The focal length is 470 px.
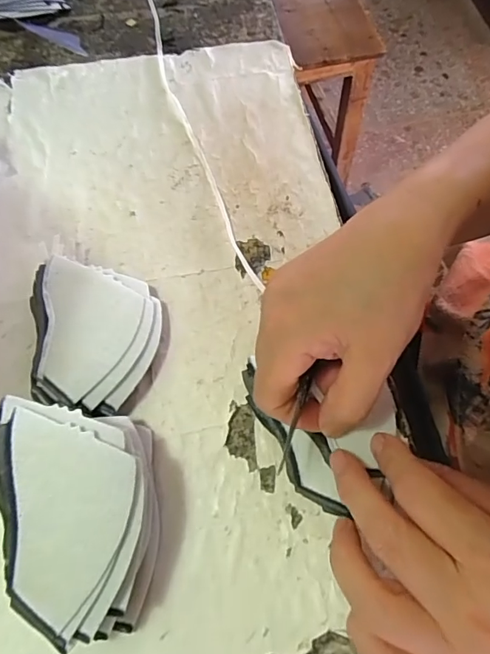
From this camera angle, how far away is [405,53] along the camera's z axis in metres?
1.421

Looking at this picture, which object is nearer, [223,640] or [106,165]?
[223,640]

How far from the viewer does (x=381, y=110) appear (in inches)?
52.56

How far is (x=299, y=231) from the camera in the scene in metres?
0.336

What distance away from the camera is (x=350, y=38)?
754 millimetres

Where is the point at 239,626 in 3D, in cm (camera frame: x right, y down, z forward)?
(-0.1, 14.6, 25.9)

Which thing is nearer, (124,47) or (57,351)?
(57,351)

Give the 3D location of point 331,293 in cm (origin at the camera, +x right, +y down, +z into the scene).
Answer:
(4.2, -1.7, 21.9)

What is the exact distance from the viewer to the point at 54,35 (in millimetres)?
410

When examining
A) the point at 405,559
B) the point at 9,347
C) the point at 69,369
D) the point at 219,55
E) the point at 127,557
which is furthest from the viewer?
the point at 219,55

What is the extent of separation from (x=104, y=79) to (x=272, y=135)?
161 mm

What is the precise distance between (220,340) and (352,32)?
72.7 cm

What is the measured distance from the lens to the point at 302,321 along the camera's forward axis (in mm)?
222

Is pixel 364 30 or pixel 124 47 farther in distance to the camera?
pixel 364 30

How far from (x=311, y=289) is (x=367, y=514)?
10.6 cm

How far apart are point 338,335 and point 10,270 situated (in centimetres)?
23.7

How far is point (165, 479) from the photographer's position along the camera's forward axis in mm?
285

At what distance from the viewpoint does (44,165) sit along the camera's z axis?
365 millimetres

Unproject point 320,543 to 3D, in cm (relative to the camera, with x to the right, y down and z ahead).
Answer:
(4.2, 11.3, 26.8)

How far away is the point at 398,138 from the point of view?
1.297 metres

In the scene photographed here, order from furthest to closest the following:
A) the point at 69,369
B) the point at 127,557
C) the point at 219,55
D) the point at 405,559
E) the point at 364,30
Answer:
the point at 364,30, the point at 219,55, the point at 69,369, the point at 127,557, the point at 405,559

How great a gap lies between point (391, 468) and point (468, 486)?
0.140 ft

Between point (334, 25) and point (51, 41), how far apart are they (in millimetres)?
568
